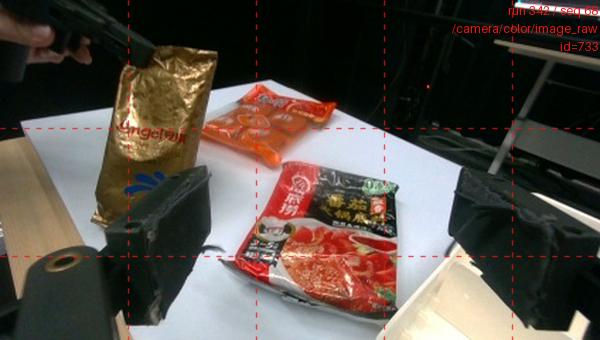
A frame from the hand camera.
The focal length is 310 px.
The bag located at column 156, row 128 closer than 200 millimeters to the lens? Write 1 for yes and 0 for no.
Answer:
0
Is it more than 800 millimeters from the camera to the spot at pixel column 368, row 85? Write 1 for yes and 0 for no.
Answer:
1
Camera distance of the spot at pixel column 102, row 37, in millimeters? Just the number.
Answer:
276
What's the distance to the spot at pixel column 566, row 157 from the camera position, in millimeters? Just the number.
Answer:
1415
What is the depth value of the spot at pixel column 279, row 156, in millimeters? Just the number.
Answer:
438
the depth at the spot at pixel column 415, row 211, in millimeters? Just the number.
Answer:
392
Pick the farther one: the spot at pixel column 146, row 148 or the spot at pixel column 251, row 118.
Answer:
spot at pixel column 251, row 118
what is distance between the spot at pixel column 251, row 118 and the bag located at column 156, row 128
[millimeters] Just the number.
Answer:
240
